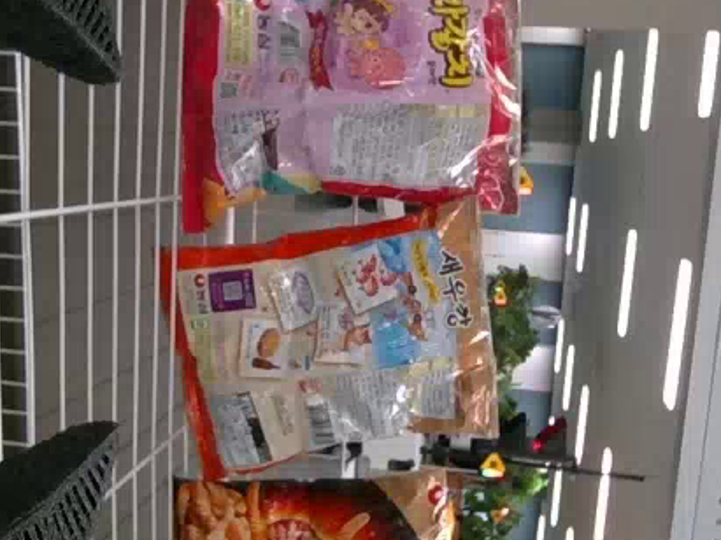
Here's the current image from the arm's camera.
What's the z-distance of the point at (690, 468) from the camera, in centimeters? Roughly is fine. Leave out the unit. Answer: 48
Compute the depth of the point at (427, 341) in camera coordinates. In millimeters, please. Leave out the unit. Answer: 454
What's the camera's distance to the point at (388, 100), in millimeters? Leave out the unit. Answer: 409
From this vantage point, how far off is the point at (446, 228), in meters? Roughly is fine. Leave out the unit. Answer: 0.45
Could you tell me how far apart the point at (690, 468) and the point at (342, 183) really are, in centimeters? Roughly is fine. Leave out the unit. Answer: 32
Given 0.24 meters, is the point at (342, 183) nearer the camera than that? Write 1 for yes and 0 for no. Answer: 0
